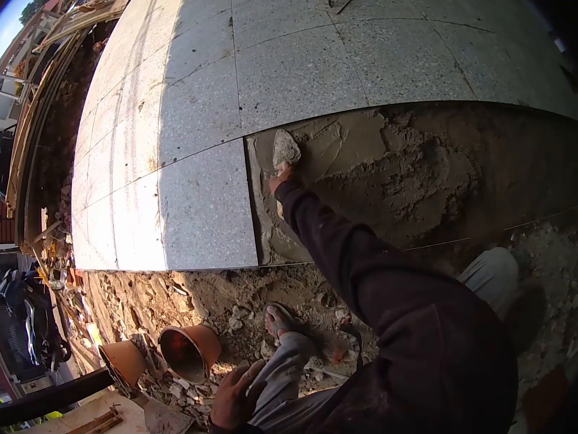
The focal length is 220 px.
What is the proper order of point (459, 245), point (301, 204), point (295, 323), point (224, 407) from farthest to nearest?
point (295, 323)
point (459, 245)
point (301, 204)
point (224, 407)

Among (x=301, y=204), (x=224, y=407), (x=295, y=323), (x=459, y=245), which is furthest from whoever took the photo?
(x=295, y=323)

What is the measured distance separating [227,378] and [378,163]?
1.939 feet

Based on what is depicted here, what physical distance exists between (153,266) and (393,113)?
40.35 inches

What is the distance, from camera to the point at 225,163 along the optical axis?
0.672 meters

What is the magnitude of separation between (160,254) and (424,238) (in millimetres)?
903

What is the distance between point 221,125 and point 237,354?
2.802 ft

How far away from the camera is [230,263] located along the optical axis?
2.166 ft

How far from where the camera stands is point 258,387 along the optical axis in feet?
0.946

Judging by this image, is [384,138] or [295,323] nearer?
[384,138]

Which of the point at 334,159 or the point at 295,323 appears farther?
the point at 295,323

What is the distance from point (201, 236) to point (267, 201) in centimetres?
25.8

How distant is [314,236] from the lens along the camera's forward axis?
1.285 feet

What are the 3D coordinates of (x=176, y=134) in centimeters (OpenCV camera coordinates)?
(-43.0, -32.4, 74.0)

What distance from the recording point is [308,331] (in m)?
0.671

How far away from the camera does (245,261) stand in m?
0.645

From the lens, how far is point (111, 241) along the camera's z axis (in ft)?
2.855

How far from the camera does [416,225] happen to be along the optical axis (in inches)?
20.71

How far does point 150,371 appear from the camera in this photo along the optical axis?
90.2 centimetres

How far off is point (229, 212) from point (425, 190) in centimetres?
57.5

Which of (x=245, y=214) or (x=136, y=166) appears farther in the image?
(x=136, y=166)

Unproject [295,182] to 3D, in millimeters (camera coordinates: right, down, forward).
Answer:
(14, -73, 467)

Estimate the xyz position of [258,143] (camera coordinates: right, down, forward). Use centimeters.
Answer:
(-9.0, -22.3, 64.8)
